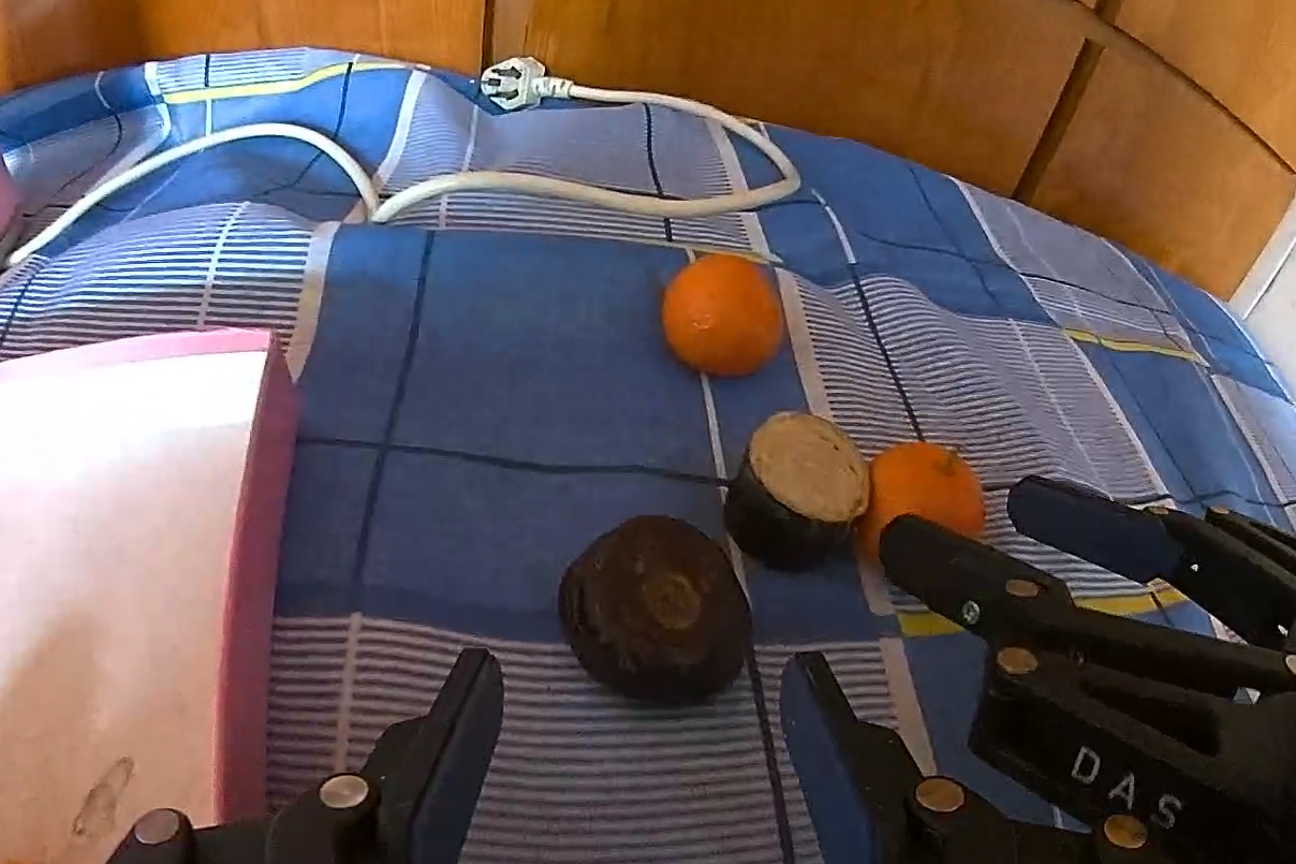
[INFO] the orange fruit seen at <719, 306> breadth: 0.038 m
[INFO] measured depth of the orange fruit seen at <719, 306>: 0.191 m
